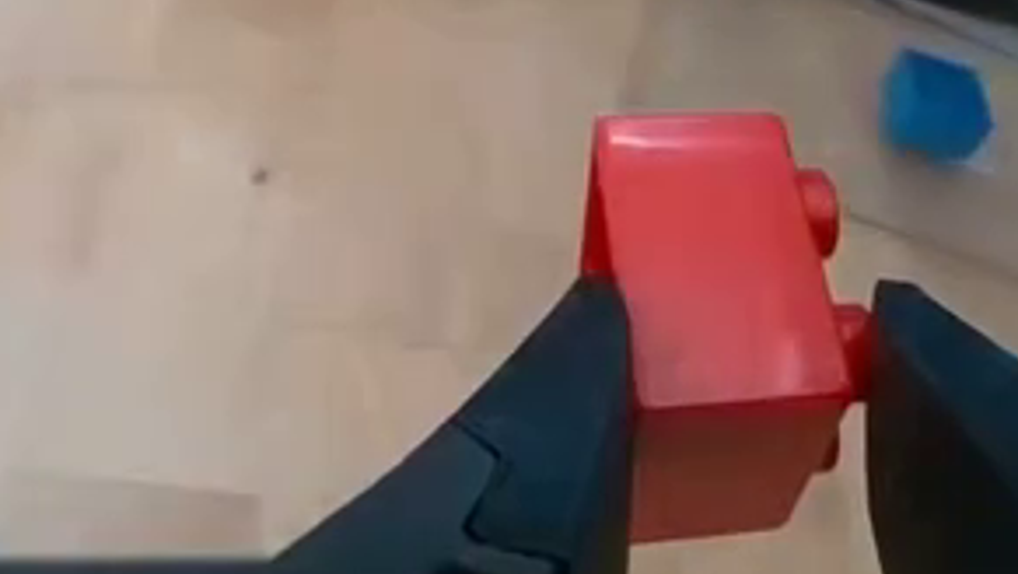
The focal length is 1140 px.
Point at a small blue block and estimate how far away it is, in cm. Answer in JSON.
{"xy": [932, 89], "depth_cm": 41.2}
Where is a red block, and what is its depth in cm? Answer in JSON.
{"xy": [715, 218], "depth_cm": 10.6}
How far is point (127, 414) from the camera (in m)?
0.237
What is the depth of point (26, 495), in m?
0.218
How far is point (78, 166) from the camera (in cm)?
28.1
